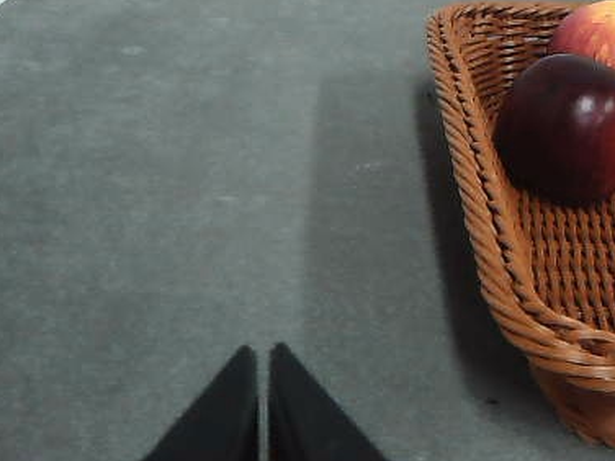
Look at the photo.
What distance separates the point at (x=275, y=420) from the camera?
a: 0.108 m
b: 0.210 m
a: 0.108 m
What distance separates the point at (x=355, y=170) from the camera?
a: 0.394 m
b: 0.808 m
a: 0.394 m
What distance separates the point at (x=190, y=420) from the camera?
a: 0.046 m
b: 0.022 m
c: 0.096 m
c: 0.096 m
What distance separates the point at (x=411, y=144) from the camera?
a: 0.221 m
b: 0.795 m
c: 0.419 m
c: 0.419 m
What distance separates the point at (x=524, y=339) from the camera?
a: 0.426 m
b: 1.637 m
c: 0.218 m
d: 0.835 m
c: 0.218 m
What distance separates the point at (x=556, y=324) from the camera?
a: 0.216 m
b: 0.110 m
a: 0.216 m
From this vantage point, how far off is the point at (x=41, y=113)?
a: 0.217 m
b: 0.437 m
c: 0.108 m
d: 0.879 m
b: 0.437 m
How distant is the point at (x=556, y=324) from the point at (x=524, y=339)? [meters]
0.010 m.
